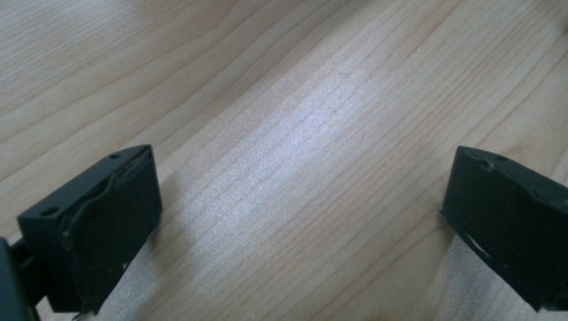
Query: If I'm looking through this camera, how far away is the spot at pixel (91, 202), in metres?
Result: Approximately 0.058 m.
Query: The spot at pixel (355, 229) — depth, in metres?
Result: Approximately 0.096 m.
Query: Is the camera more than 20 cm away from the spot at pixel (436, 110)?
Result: Nope.
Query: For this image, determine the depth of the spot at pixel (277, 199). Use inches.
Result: Approximately 3.9 in.
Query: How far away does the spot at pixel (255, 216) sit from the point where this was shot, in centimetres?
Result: Approximately 9.7 cm.
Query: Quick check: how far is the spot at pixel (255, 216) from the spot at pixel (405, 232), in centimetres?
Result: Approximately 5.0 cm.
